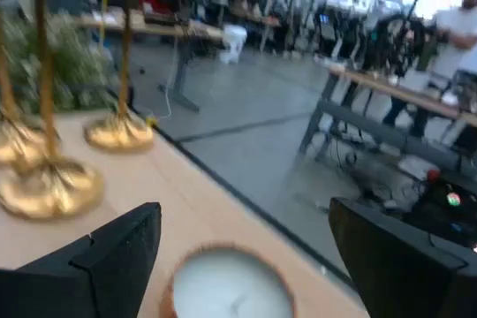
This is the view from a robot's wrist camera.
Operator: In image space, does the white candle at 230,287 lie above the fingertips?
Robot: No.
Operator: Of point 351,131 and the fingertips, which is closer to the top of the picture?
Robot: Point 351,131.
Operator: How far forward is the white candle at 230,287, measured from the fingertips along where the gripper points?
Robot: ~5 millimeters.
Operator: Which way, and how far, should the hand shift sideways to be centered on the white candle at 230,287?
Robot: Left 5 millimeters.
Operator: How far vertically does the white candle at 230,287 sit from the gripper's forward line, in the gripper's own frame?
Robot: Down 45 millimeters.
